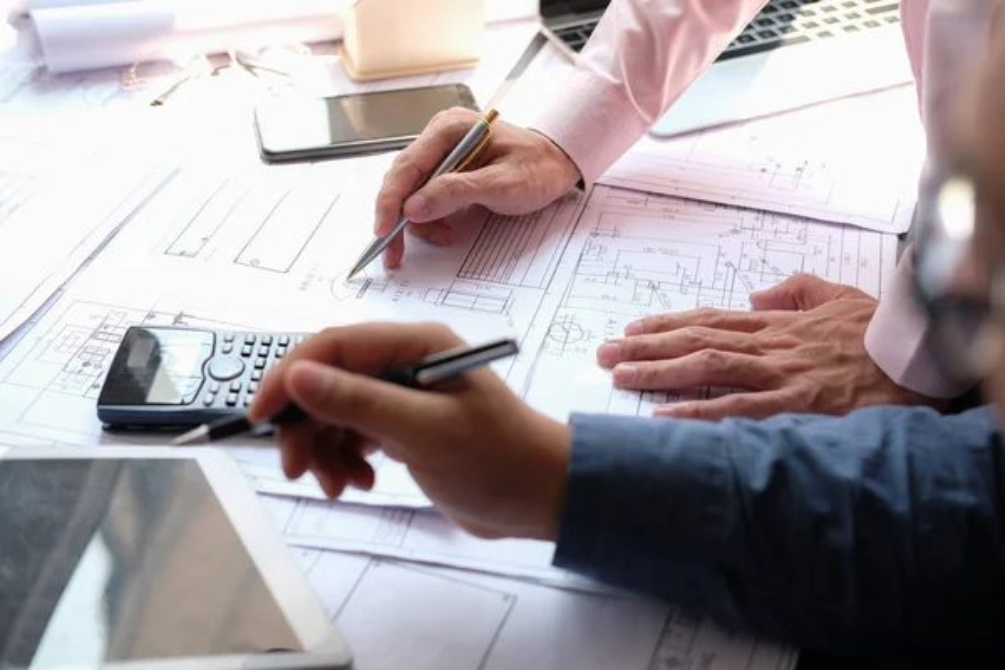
1. How long is the black pen near (399, 377) physically in cm? A rough figure will do.
14 cm.
2. Which lies at a shorter distance from the camera: the silver pen near (443, 168) or the black calculator near (186, 376)?
The black calculator.
3. how far away is the black pen near (399, 377) from the camera in this shot
Give it in cm. A rough figure will do.
59 cm.
4. Roughly how far is the silver pen near (443, 168) from the black pen near (399, 377) in the actual scene in cm? A rough figure will do.
21 cm.
